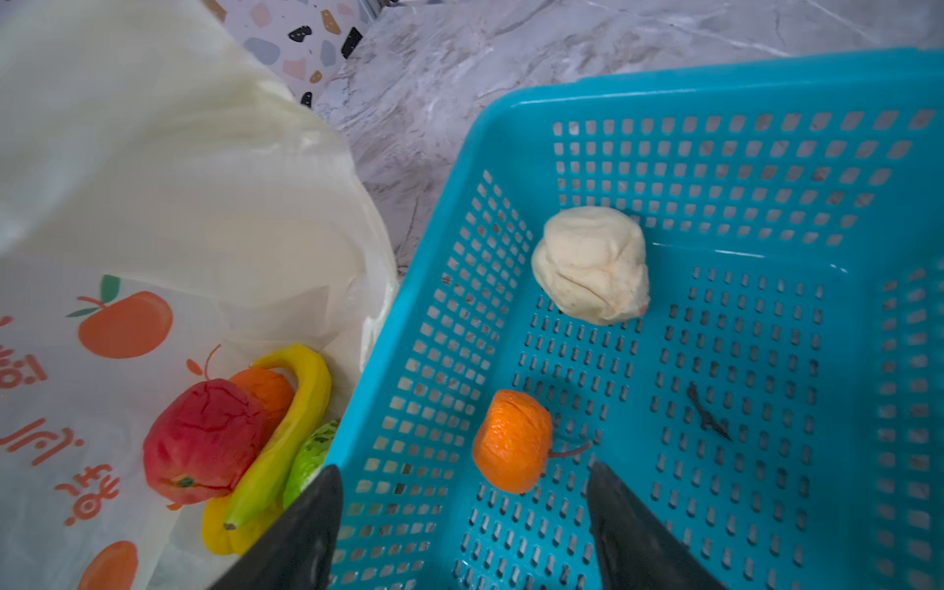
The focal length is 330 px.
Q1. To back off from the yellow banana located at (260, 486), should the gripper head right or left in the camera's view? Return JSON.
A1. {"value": "right"}

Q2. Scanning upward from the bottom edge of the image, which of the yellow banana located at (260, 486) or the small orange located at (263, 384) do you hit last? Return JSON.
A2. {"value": "the small orange"}

